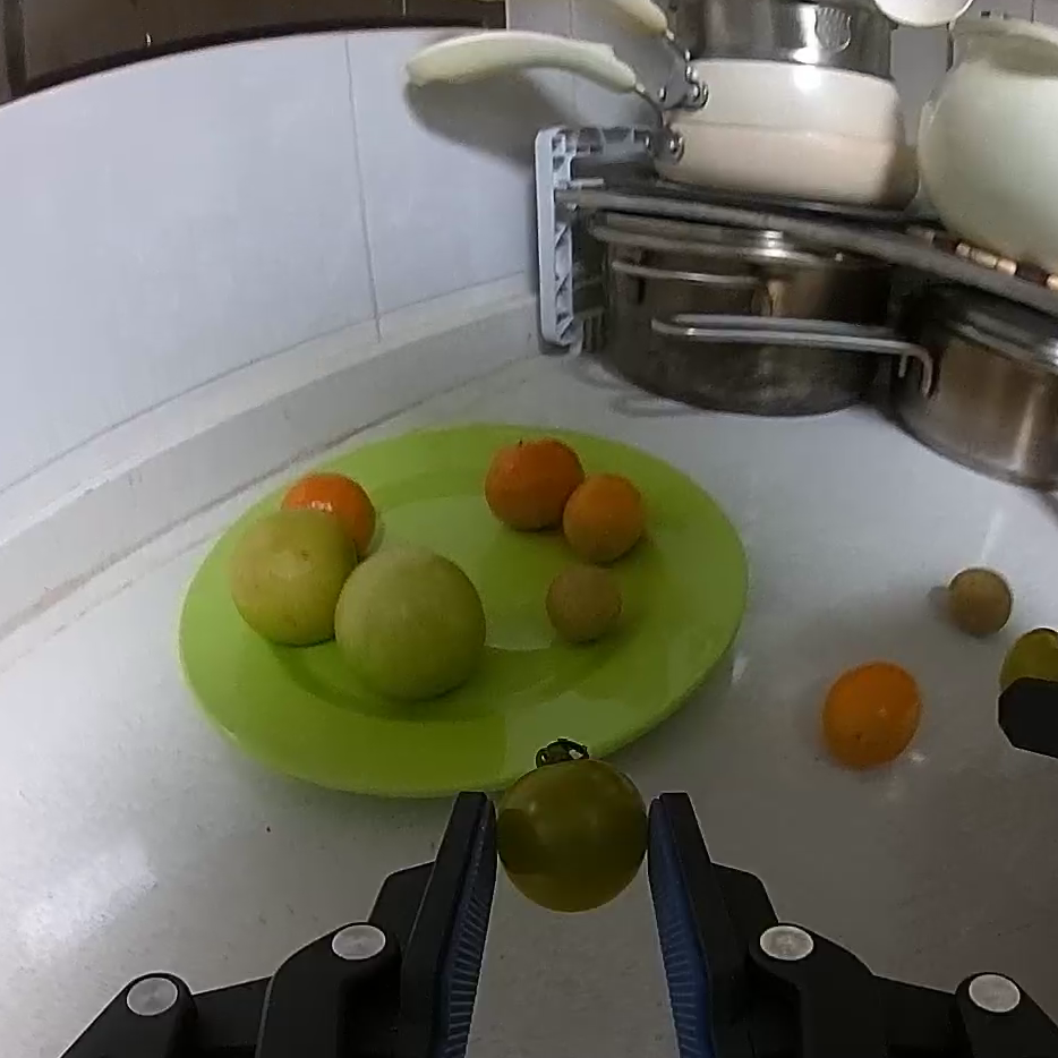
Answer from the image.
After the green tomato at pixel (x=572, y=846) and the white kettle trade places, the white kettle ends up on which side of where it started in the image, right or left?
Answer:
Left.
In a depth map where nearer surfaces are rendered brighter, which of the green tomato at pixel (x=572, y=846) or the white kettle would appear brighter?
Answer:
The green tomato.
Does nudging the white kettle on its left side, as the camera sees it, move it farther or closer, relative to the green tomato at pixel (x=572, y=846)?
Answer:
Farther.
